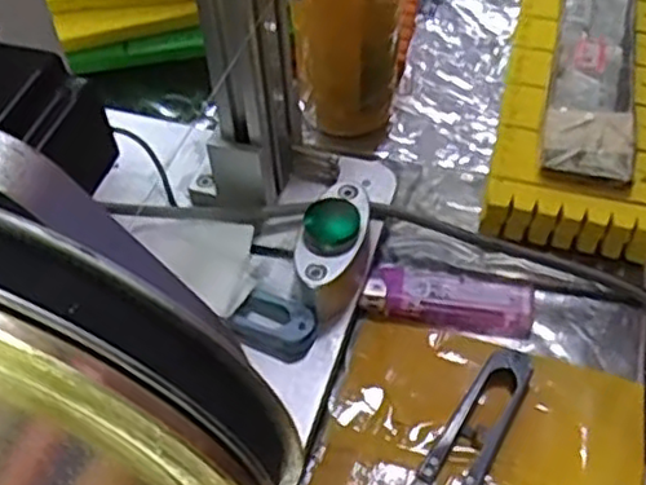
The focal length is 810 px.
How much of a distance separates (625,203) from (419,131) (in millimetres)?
123

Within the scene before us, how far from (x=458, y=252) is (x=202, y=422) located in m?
0.266

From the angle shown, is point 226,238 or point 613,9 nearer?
point 226,238

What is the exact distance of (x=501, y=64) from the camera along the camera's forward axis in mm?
470

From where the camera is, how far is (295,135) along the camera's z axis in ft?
1.264

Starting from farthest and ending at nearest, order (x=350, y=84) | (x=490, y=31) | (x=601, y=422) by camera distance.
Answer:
(x=490, y=31), (x=350, y=84), (x=601, y=422)

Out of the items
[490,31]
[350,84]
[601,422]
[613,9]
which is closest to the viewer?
[601,422]

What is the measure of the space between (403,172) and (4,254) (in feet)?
1.023

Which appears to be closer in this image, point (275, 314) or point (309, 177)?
point (275, 314)

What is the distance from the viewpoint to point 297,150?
38.8 centimetres

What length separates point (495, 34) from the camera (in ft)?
1.650

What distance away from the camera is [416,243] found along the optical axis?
391mm

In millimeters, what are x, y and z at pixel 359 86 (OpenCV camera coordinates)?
(19, -80, 412)

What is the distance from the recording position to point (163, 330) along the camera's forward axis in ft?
0.453

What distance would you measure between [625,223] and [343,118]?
15.4 cm

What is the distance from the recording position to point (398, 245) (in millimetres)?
392

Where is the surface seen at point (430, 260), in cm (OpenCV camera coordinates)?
(5.2, 0.9, 38.5)

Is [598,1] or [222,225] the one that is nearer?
[222,225]

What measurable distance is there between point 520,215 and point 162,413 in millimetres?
281

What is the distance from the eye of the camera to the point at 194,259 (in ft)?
1.129

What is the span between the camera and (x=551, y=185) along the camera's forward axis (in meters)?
0.379

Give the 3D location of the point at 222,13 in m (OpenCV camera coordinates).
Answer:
(-0.037, -0.084, 0.297)

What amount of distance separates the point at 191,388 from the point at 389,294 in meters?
0.231
